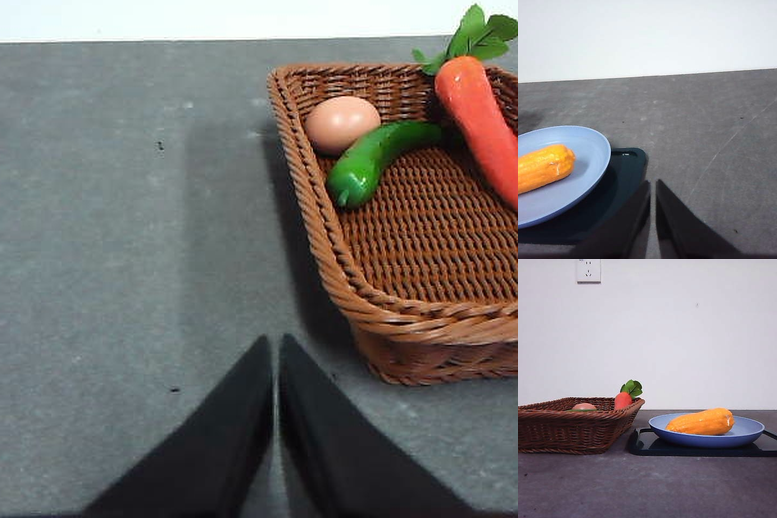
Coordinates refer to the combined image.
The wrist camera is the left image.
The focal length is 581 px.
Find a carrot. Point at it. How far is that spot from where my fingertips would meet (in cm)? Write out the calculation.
Where the fingertips would meet: pixel (280, 351), depth ≈ 12.3 cm
Carrot: pixel (487, 130), depth ≈ 40.3 cm
Ahead = object depth - fingertip depth = 40.3 - 12.3 = 28.0 cm
Right of the fingertips ≈ 14.5 cm
Down from the fingertips ≈ -8.5 cm
Straight-line distance = √(ahead² + right² + down²) = √(28.0² + 14.5² + (-8.5)²) = 32.7 cm
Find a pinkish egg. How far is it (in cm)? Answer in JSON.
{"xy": [341, 122], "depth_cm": 41.9}
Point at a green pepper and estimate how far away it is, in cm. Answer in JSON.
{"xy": [376, 156], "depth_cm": 38.3}
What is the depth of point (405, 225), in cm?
36.7
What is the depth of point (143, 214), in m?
0.388
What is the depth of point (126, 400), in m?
0.261
